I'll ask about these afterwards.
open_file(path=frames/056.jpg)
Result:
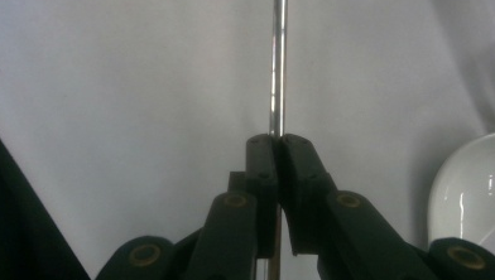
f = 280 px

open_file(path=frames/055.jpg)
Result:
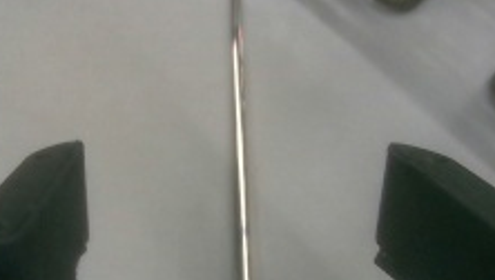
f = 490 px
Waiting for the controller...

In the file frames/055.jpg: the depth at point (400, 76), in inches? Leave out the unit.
7.8

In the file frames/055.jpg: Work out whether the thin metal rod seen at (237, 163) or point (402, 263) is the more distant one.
thin metal rod seen at (237, 163)

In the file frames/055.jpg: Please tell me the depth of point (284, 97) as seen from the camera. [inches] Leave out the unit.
7.5

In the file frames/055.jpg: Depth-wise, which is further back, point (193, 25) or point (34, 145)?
point (193, 25)

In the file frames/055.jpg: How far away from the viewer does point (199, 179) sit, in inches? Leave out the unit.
6.8

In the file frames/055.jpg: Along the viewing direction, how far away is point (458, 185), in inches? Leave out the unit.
3.3

